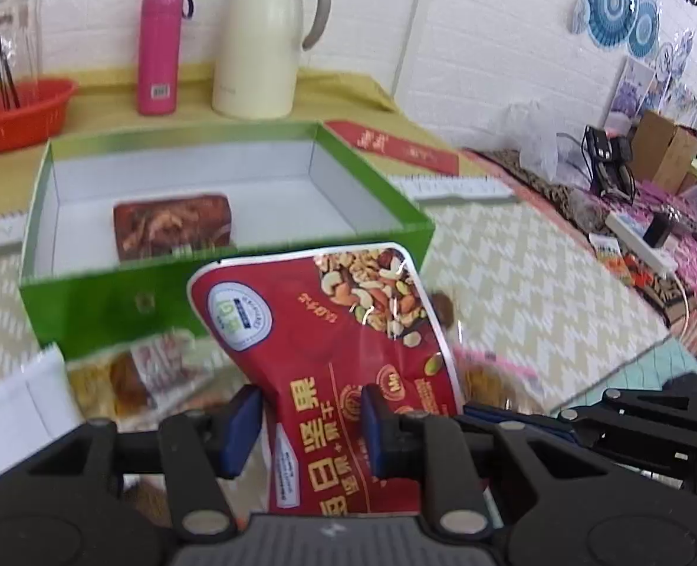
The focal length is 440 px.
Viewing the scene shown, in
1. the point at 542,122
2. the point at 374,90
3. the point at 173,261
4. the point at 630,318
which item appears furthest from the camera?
the point at 542,122

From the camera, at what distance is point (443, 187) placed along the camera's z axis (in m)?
0.543

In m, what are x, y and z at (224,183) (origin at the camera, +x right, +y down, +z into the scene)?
(-0.127, -0.102, 0.432)

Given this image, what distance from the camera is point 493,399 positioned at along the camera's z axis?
24.5cm

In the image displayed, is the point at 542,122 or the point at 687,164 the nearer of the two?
the point at 542,122

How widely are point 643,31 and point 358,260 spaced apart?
1519mm

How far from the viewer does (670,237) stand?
2.869 feet

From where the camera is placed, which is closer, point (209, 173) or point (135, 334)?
point (135, 334)

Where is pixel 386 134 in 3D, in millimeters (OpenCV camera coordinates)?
(61, -234, 663)

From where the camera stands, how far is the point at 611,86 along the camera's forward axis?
1126 millimetres

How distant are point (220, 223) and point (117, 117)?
14.37 inches

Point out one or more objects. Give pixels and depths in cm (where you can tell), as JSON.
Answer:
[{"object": "counter", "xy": [530, 279], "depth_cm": 41.9}, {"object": "glass jug", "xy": [8, 43]}, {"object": "green box", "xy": [88, 303], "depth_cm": 21.3}, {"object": "white packet", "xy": [17, 409], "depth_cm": 17.2}]

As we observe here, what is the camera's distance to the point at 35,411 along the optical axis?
174mm

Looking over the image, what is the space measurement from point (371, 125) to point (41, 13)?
573mm

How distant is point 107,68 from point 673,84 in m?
1.893

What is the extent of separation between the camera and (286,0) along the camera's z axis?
532 millimetres

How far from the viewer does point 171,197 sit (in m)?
0.367

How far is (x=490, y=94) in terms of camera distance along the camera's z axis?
3.126 ft
